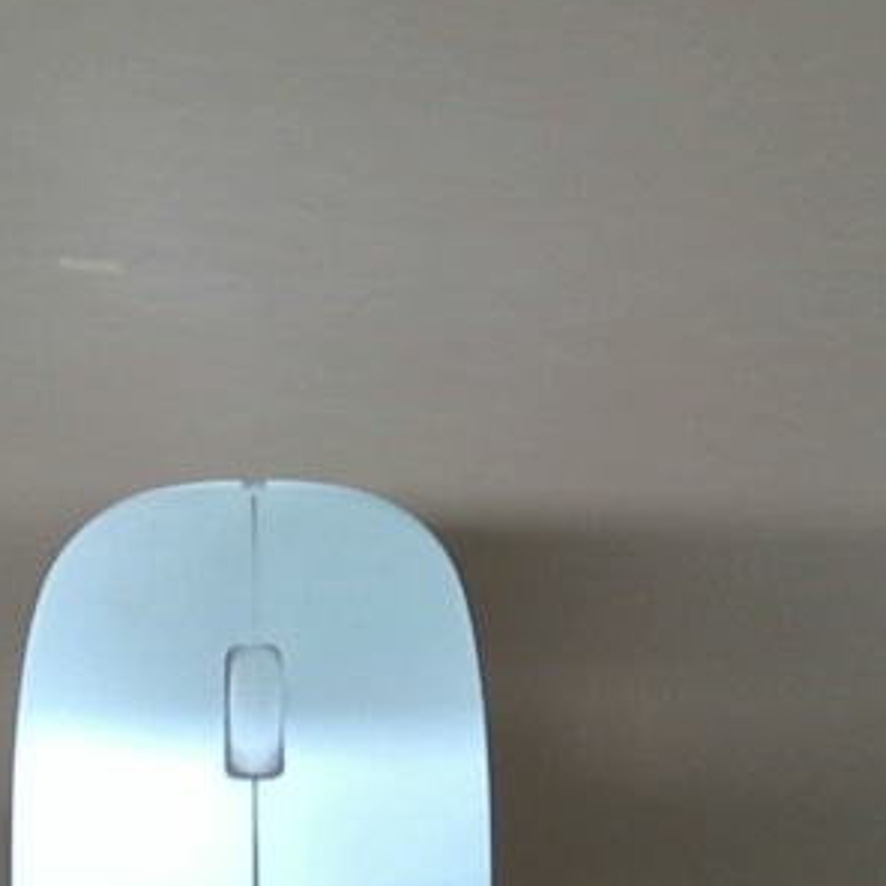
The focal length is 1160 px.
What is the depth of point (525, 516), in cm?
24.2
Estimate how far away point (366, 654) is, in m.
0.144
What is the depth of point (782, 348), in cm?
23.7
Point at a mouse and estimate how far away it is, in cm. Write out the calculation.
Position in the image: (252, 749)
Endpoints: (13, 853), (489, 853)
Size in pixels = 489 - 13 = 476 px
True size ≈ 5.7 cm
Distance = focal length · true size / size in pixels = 1160 · 5.7 / 476 = 13.9 cm
